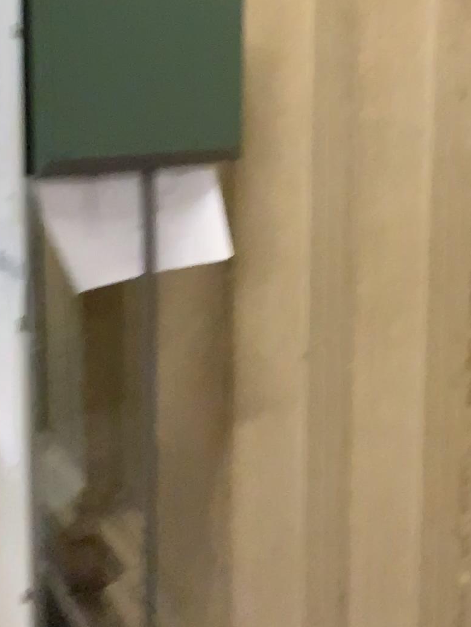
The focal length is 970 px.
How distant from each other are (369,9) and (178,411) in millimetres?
1018

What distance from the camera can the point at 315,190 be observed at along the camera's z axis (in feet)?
6.40

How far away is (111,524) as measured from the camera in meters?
3.04

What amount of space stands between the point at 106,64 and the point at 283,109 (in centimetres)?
55

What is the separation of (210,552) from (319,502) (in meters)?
0.26

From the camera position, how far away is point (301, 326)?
2.08 meters

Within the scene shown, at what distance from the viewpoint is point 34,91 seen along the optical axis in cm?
147

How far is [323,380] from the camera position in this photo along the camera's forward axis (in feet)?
6.58

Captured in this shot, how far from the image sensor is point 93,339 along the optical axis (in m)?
3.00

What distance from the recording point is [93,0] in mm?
1437

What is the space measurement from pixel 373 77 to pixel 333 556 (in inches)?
39.2

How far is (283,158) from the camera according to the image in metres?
1.98

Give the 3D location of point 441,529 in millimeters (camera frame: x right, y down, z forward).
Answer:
(420, 439, 2002)

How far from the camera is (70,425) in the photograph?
307 centimetres

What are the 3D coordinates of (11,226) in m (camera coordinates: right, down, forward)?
(-0.48, -0.19, 2.10)

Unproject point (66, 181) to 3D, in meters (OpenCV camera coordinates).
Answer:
(-0.26, -0.20, 1.49)
